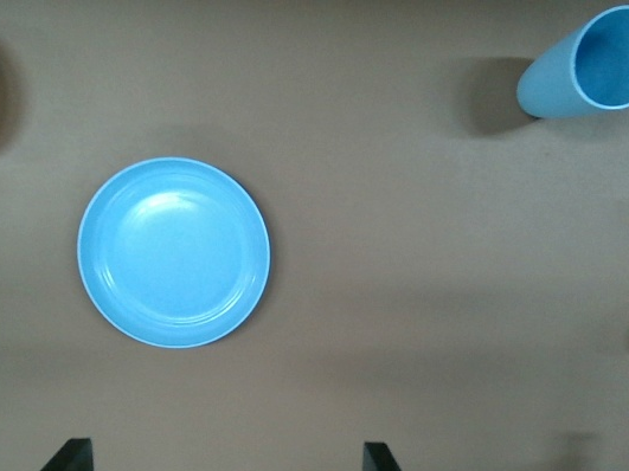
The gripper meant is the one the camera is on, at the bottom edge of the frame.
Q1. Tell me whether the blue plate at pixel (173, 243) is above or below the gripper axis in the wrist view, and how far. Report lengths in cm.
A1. 6.7 up

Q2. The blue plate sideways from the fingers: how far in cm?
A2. 8.1 to the left

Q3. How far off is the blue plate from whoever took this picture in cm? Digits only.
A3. 49.0

